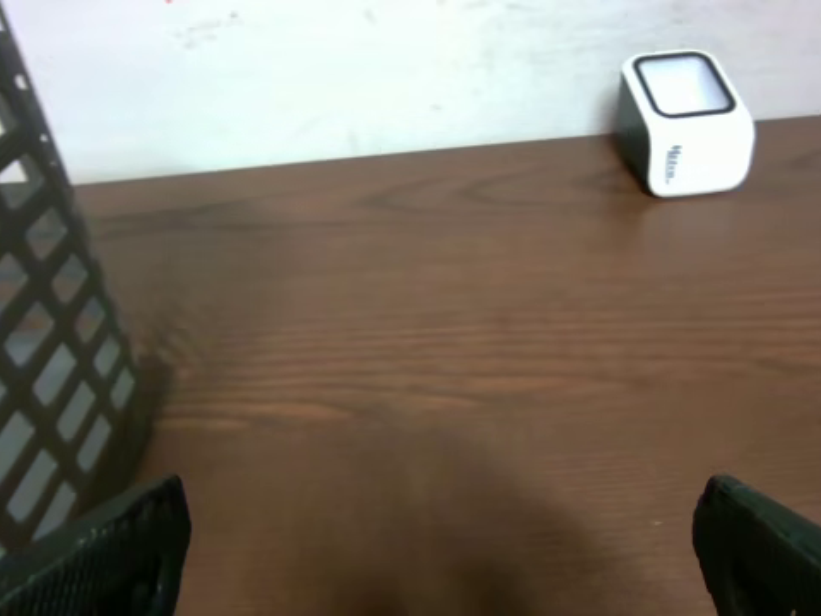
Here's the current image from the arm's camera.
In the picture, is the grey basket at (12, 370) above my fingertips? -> Yes.
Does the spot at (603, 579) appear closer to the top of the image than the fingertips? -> No.
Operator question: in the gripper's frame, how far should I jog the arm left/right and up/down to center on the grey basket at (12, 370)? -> Left 15.6 cm; down 3.7 cm.
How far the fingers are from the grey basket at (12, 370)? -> 18.9 cm.
